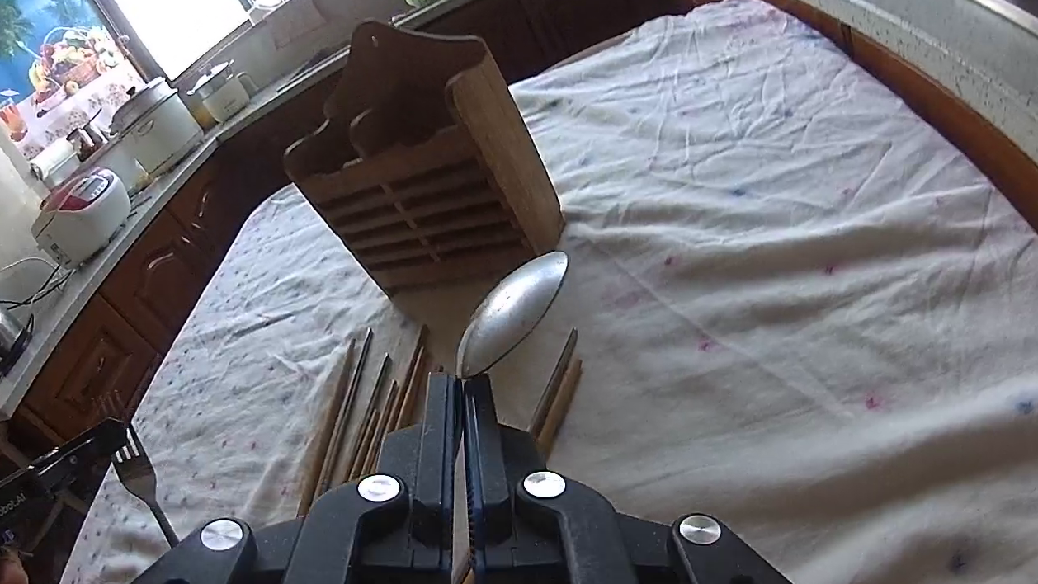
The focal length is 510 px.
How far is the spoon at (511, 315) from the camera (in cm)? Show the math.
Actual size ≈ 1.4 cm
Endpoints: (488, 293), (530, 333)
Size in pixels = √((530 - 488)² + (333 - 293)²) = 58 px
Depth = focal length × actual size / size in pixels = 510 × 1.4 / 58 = 12.3 cm
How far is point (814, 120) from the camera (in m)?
0.287
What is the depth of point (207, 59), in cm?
205.2
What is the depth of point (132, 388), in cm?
102.8
